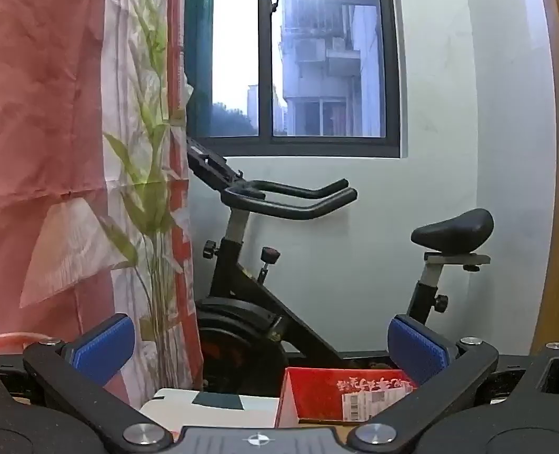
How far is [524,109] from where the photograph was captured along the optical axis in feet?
2.896

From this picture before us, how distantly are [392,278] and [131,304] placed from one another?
954 millimetres

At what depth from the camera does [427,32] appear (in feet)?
3.944

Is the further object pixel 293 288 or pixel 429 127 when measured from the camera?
pixel 293 288

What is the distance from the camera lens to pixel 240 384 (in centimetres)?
114.2

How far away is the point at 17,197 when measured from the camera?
37.9 cm

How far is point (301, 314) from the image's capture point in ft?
4.631

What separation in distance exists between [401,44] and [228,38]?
2.249 ft

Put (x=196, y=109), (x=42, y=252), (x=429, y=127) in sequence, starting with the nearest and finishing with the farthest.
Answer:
(x=42, y=252), (x=429, y=127), (x=196, y=109)

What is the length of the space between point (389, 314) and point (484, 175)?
0.599 m

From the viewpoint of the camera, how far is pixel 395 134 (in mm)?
1396

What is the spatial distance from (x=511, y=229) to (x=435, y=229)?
0.796ft

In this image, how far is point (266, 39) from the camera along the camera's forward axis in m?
1.407

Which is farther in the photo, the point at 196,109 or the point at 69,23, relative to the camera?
the point at 196,109

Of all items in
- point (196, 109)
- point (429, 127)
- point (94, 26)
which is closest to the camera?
point (94, 26)

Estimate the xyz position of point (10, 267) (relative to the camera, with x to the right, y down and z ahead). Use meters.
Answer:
(-0.302, 0.046, 0.368)

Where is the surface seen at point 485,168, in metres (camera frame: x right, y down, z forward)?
(0.698, -0.198, 1.195)

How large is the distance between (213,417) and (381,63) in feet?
4.334

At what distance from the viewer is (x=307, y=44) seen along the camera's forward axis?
4.628ft

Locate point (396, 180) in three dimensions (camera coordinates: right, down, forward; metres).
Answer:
(0.403, -0.158, 1.308)

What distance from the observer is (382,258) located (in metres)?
1.351

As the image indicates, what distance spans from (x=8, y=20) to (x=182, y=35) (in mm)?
610
